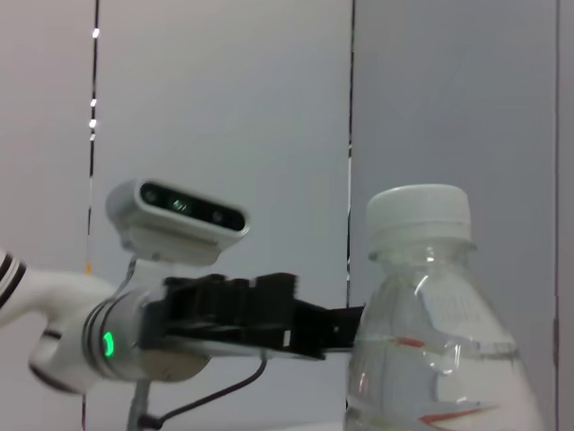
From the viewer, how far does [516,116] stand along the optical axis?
0.66 meters

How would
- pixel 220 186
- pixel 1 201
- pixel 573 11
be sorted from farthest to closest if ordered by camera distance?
pixel 220 186, pixel 1 201, pixel 573 11

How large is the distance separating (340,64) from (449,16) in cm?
23.7

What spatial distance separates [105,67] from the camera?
0.83 metres

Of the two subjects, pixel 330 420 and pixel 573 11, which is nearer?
pixel 573 11

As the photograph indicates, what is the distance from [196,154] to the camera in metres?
0.88

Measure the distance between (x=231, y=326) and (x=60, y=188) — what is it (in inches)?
23.35

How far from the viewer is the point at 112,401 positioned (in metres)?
0.83

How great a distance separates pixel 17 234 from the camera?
787 mm

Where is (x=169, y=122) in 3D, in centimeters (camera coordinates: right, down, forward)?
(-17.6, -14.0, 86.7)

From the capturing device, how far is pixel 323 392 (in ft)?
3.10

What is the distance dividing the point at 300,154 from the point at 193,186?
18.7 centimetres

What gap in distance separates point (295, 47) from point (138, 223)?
0.62 metres

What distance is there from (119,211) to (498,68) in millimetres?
495

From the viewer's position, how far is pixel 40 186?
0.80m

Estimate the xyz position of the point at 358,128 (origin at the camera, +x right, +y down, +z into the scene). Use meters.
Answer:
(0.121, -0.146, 0.969)

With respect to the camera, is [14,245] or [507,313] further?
[14,245]

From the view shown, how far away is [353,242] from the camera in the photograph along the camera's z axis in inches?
37.90

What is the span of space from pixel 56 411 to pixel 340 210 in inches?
20.52

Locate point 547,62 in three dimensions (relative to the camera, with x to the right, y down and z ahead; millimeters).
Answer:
(281, -165, 625)

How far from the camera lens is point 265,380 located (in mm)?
911

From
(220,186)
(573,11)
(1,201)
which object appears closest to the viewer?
(573,11)
